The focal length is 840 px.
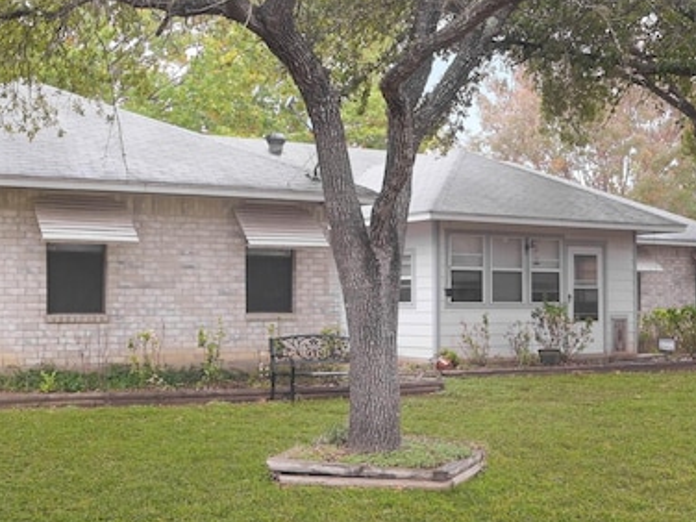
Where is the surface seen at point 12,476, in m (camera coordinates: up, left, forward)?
(-1.76, 2.74, 6.66)

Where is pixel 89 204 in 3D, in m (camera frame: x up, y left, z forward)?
(0.84, 3.83, 12.25)

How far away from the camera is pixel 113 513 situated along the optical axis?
560 cm

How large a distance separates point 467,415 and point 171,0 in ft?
19.6

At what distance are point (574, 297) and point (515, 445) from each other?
1032 cm

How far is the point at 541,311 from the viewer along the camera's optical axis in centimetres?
1713

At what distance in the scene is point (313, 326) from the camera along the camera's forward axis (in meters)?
14.0

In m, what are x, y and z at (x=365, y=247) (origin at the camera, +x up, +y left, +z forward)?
(0.12, -0.15, 7.27)

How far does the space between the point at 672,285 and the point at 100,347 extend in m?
15.1

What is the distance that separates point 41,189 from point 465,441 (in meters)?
7.28

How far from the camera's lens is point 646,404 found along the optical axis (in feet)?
37.7

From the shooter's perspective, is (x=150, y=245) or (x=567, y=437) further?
(x=150, y=245)

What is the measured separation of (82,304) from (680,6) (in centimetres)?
899

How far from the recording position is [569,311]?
58.6ft

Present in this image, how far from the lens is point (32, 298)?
12.0m

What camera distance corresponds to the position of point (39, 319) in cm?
1202

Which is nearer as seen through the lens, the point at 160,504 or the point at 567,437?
the point at 160,504

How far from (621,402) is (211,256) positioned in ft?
21.2

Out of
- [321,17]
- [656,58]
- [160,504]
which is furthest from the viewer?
[656,58]

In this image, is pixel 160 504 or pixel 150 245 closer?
pixel 160 504

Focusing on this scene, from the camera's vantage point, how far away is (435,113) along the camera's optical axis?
7.71m

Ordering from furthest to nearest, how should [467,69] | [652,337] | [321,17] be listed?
[652,337], [321,17], [467,69]

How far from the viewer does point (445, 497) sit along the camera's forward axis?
242 inches
